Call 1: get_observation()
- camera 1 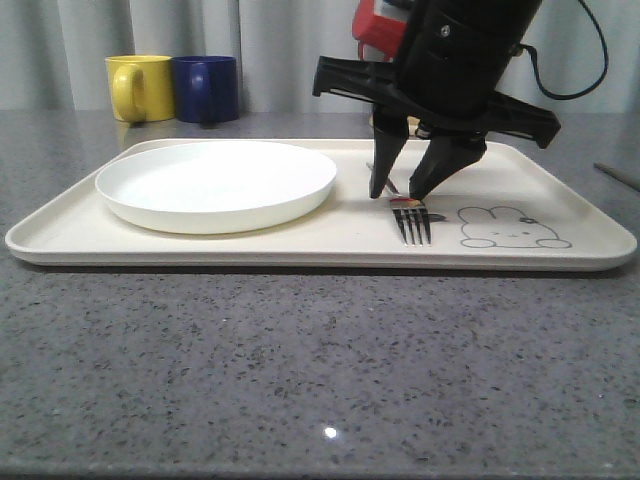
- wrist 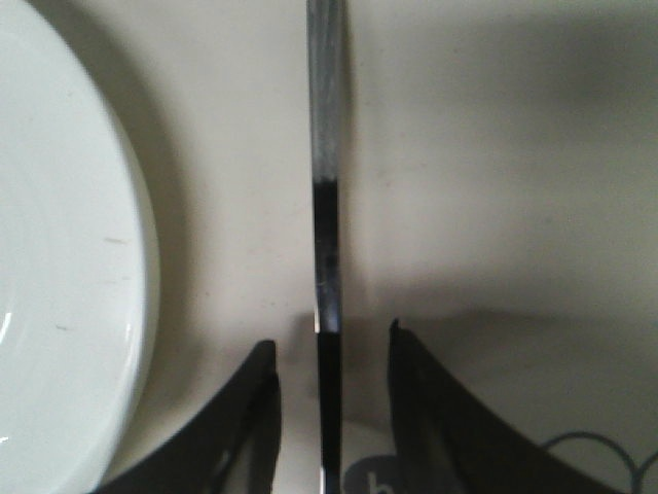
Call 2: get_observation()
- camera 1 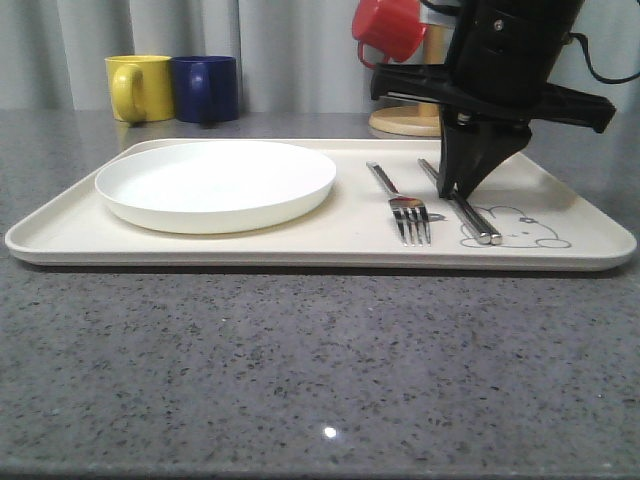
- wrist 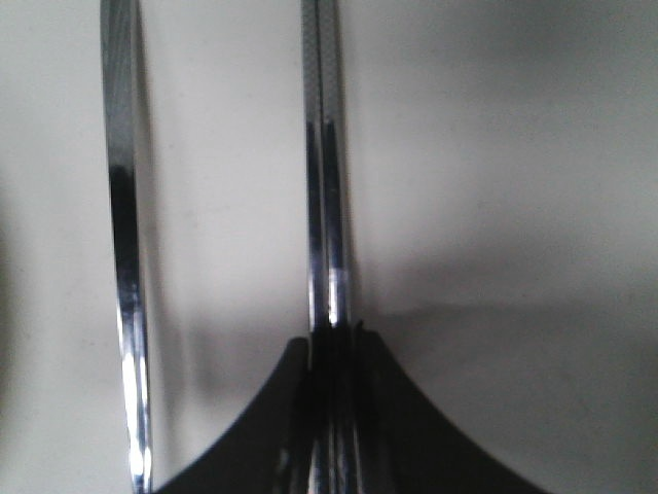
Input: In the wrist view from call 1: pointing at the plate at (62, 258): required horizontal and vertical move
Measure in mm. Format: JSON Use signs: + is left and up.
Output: {"left_mm": 79, "up_mm": 13}
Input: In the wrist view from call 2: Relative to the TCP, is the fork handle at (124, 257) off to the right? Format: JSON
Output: {"result": false}
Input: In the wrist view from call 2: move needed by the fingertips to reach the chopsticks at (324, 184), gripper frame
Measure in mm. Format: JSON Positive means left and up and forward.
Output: {"left_mm": 4, "up_mm": 38, "forward_mm": 24}
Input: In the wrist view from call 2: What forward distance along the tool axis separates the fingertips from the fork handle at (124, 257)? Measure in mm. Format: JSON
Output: {"result_mm": 25}
